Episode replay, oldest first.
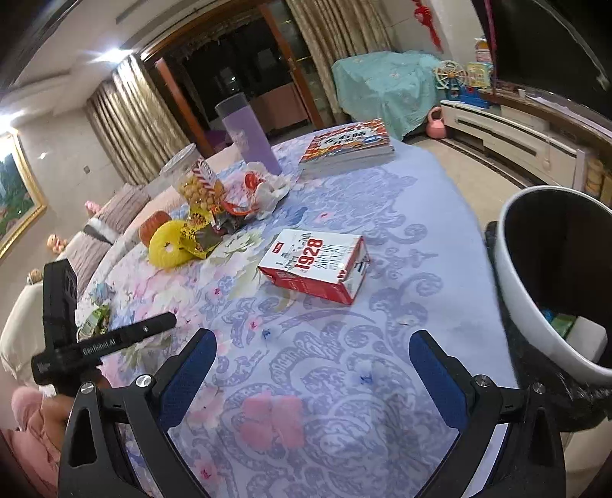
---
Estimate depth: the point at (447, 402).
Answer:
Approximately 64mm.
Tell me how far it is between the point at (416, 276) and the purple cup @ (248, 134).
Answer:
Just about 383mm.
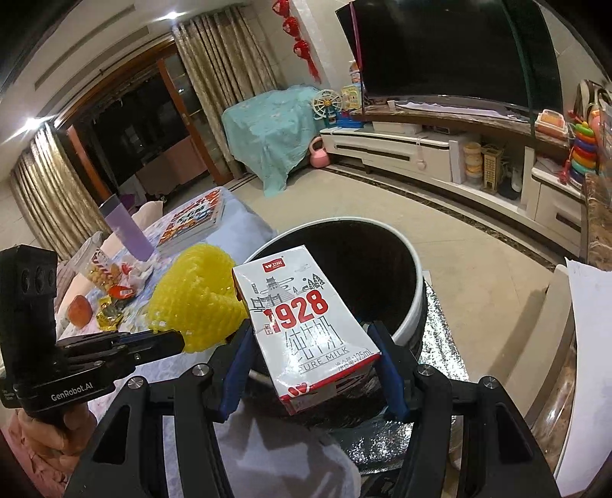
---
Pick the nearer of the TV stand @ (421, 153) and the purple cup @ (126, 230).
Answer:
It's the purple cup.
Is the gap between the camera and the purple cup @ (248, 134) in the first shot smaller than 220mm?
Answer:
no
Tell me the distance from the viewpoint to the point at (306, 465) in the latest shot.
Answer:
133mm from the camera.
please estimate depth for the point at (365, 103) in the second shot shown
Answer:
Its depth is about 1199mm.
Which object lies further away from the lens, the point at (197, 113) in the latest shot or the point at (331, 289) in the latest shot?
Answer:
Looks like the point at (197, 113) in the latest shot.
